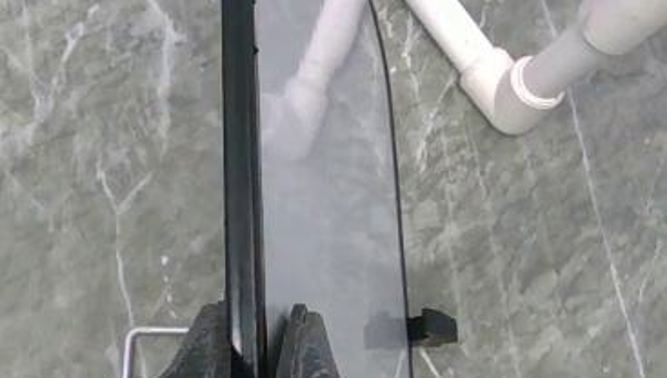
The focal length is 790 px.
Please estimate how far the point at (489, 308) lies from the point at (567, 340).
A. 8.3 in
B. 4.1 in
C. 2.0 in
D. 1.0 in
C
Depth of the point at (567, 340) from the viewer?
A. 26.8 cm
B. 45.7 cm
B
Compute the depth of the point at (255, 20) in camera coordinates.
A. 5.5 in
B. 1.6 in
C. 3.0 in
A
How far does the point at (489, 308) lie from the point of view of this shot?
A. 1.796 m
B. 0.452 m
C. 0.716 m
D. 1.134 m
B
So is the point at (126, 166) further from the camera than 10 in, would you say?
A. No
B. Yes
B
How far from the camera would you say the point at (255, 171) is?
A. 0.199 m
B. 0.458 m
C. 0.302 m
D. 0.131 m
D
